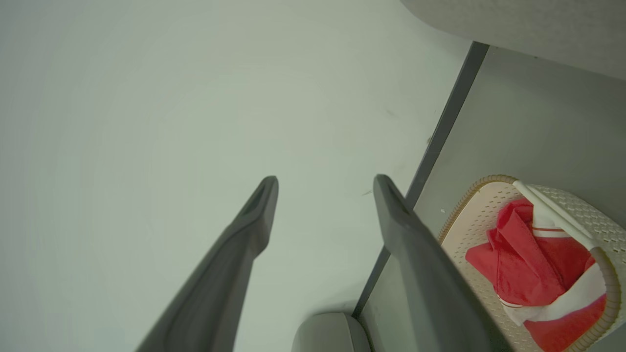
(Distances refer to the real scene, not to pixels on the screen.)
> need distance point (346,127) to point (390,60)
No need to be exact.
17 cm
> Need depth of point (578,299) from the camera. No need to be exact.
28 cm
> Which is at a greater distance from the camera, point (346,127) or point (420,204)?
point (420,204)
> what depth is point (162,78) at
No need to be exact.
44 cm
